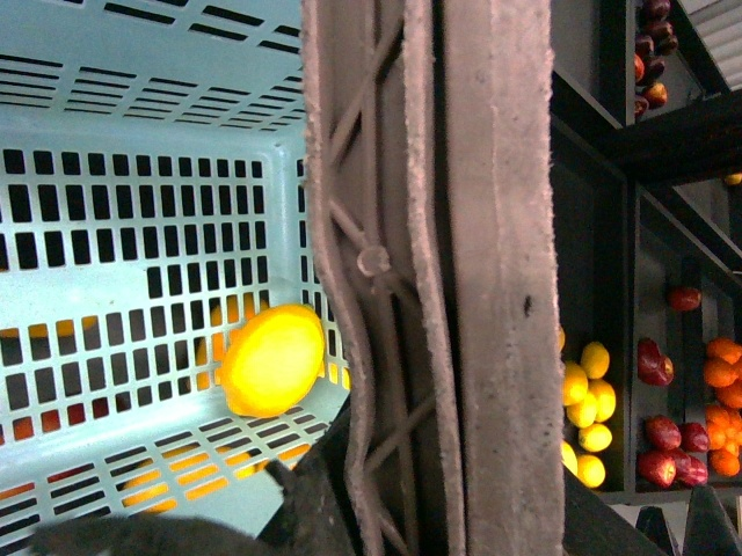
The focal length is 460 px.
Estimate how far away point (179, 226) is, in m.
0.310
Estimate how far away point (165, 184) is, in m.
0.300
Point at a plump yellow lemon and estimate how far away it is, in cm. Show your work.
Location: (275, 360)
Opposite edges: (225, 393), (323, 328)
Span in the image = sqrt((323 - 225)^2 + (393 - 328)^2) = 118 px
True span ≈ 8.2 cm
Depth = focal length * true span / span in the image = 460 * 8.2 / 118 = 32.0 cm
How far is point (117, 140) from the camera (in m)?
0.276
